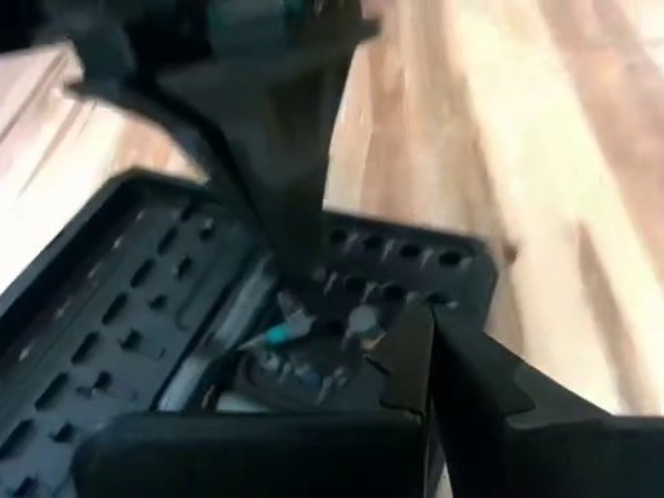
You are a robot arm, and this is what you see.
Give me the range from the camera to pixel (429, 336). In cm, please. Roughly is fine. About 8cm.
Out of pixel (585, 376) and pixel (421, 331), which is closer in? Pixel (421, 331).
distance camera pixel (649, 208)
In cm, please. Roughly is fine. About 18cm.
how much farther is pixel (432, 51) compared to pixel (476, 140)
In cm, please. Roughly is fine. About 5cm.
